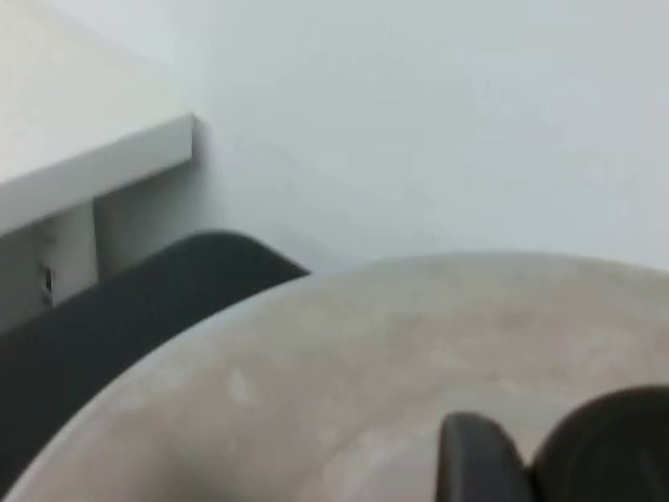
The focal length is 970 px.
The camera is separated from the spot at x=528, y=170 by 18.5 inches.
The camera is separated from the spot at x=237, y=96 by 23.4 inches.
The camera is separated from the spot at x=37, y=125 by 23.3 inches.
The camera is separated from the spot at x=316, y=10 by 20.6 inches.
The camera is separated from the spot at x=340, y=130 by 21.6 inches.
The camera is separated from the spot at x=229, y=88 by 23.5 inches.
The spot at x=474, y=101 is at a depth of 18.8 inches.
